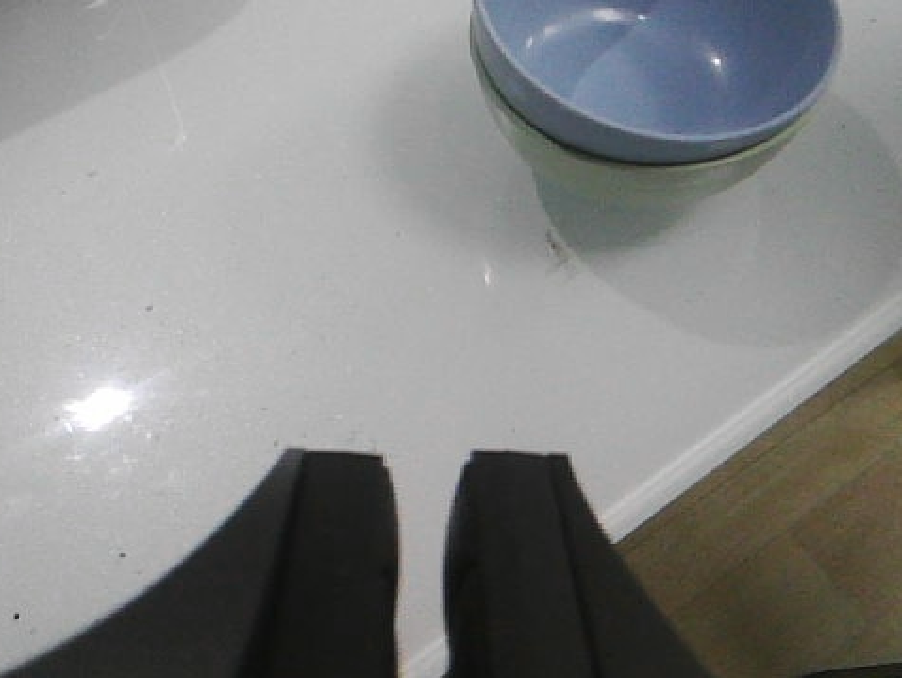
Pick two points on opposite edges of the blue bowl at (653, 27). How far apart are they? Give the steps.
Real size ~ 13.2 cm
Edge pixels: (472, 29), (838, 29)
Size in the image = 838 - 472 = 366 px
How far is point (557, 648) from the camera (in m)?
0.08
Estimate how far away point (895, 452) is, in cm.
112.5
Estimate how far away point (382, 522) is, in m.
0.10
